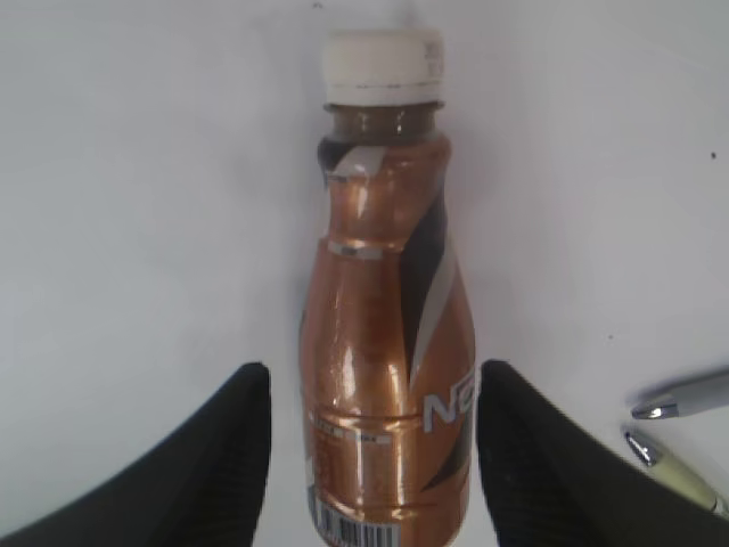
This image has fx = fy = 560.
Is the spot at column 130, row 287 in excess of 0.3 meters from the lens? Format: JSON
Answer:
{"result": false}
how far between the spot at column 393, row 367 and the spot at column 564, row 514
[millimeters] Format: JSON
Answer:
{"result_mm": 81}
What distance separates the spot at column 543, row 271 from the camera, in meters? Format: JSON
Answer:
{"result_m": 0.205}
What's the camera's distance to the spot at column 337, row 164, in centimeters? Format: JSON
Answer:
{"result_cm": 14.6}
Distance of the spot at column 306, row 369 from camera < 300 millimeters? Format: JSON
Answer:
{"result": true}
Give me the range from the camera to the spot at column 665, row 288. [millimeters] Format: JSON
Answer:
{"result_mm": 209}
